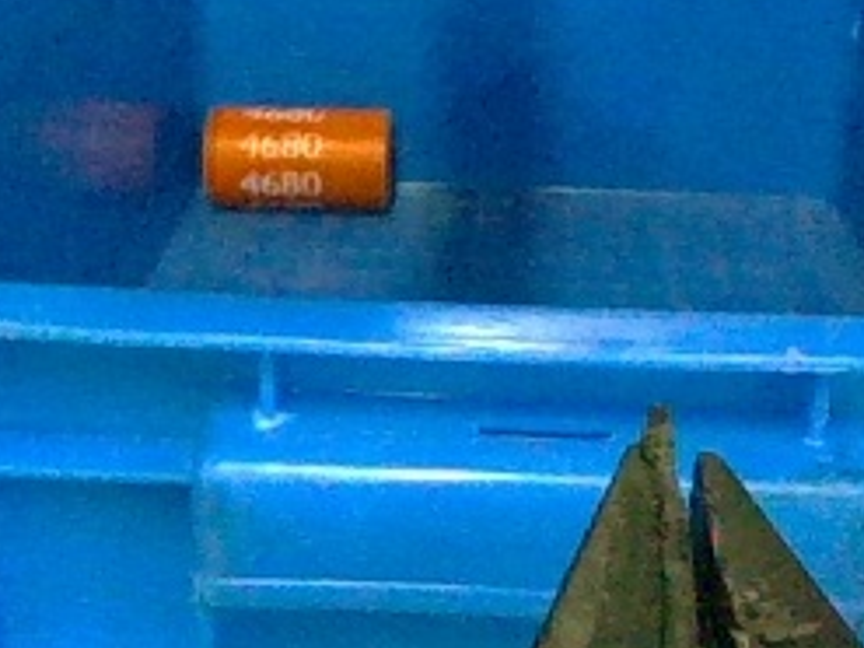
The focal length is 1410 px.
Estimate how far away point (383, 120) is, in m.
0.609
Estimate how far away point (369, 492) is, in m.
0.206
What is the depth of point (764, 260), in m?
0.595
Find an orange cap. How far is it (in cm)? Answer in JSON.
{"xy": [274, 159], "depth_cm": 59.9}
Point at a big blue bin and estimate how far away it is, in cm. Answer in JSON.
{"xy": [173, 509], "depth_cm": 22.3}
